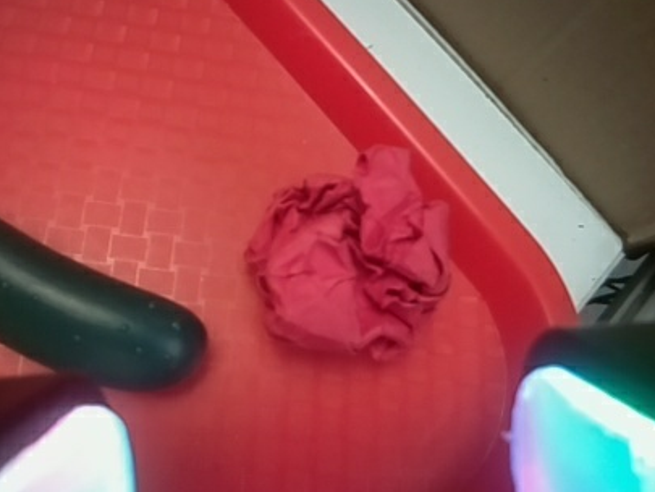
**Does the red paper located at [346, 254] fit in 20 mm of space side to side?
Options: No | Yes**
No

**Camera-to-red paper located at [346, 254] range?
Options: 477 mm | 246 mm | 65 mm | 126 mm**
126 mm

